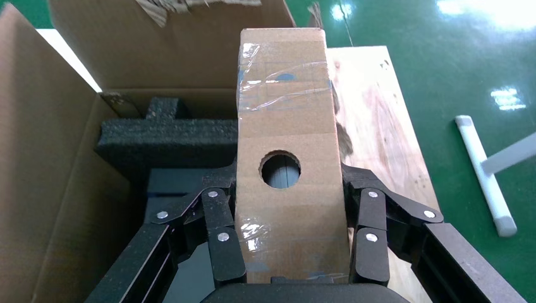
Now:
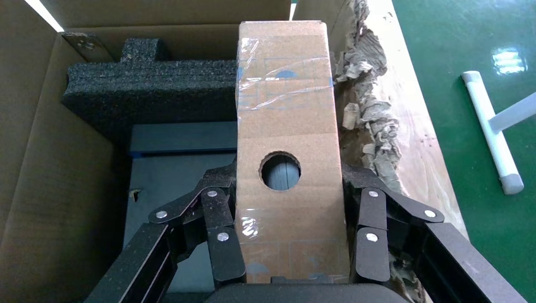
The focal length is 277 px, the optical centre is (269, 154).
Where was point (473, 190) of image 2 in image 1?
[468, 231]
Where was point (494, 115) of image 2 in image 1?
[486, 159]
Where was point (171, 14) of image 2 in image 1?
[191, 82]
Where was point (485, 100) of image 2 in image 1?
[477, 144]
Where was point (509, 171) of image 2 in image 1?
[502, 213]
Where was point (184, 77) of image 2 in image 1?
[198, 133]
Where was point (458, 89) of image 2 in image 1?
[451, 132]
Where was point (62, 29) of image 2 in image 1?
[100, 90]
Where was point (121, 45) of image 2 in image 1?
[147, 104]
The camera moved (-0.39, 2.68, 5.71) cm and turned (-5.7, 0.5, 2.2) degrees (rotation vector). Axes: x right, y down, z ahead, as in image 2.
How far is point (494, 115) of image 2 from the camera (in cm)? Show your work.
In image 1: (486, 159)
Lens distortion: small
With the camera's turn undone = (486, 159) rotated by (5.7, -0.5, -2.2) degrees = (483, 123)
Disparity in x = 483 - 494 = -11 px
Pixels from centre = 483 - 269 = 214 px
Depth = (focal length × move right - pixels from centre × move ahead) / disparity = (277 × (-0.39) - 214 × 5.71) / (-11) = (-108.03 - 1221.94) / (-11) = -1329.97 / (-11) = 120.9 cm
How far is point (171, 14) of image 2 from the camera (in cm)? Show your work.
In image 1: (191, 82)
Lens distortion: small
With the camera's turn undone = (191, 82) rotated by (5.7, -0.5, -2.2) degrees = (183, 55)
Disparity in y = 55 - 14 = 41 px
Pixels from centre = 55 - 154 = -99 px
Depth = (focal length × move down - pixels from centre × move ahead) / disparity = (277 × 2.68 - (-99) × 5.71) / 41 = (742.36 - (-565.29)) / 41 = 1307.65 / 41 = 31.9 cm
